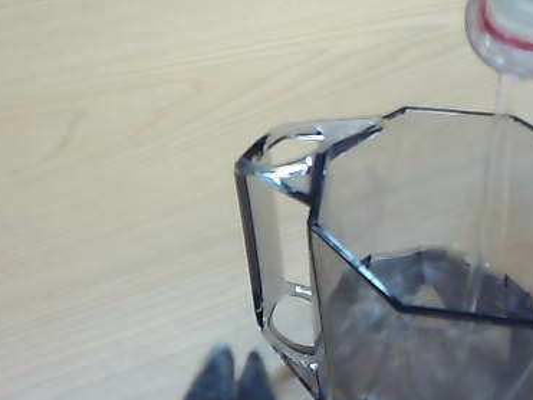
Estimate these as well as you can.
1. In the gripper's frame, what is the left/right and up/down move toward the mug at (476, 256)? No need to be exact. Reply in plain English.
To center the mug at (476, 256) on the tool axis, the gripper moves 3in right and 3in down.
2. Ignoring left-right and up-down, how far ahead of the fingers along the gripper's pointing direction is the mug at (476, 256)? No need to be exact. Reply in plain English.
Projected onto the approach axis, the distance from the fingertips to the mug at (476, 256) comes to 4in.
